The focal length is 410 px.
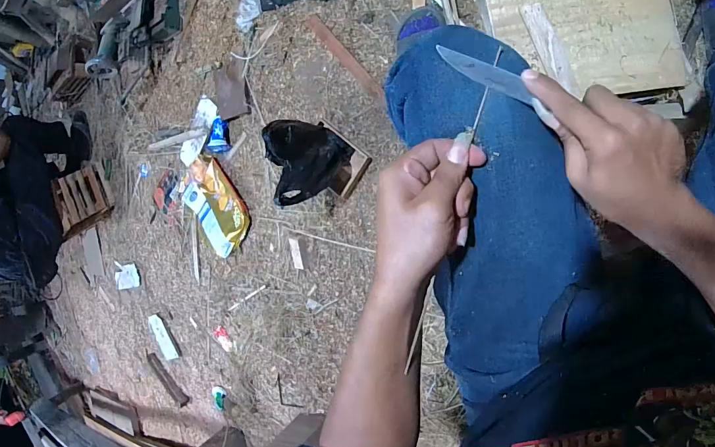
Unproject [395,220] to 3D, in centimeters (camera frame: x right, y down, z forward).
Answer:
(2.9, -0.2, 30.3)

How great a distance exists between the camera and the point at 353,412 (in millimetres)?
339

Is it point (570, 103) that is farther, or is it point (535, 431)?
point (535, 431)

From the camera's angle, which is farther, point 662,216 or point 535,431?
point 535,431

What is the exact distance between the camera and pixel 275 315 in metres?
1.104

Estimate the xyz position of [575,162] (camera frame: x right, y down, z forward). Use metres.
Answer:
(0.165, -0.047, 0.275)

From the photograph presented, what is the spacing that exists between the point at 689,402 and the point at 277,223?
981 mm

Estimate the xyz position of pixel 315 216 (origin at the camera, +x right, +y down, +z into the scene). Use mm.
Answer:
(-103, -16, 995)

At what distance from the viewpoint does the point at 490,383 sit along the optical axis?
0.396 meters

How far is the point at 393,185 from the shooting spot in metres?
0.305

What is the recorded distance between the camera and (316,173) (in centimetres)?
81.1

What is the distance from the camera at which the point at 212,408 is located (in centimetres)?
136.4

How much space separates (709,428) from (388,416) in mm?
265

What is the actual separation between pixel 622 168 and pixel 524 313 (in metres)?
0.169

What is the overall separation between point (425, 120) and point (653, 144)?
0.189 metres

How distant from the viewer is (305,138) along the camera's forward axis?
815 millimetres

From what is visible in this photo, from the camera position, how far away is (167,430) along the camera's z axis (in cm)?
156.3

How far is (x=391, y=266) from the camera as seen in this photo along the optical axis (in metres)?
0.307

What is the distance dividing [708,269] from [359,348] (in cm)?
29.4

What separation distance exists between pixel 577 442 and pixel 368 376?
0.184 m
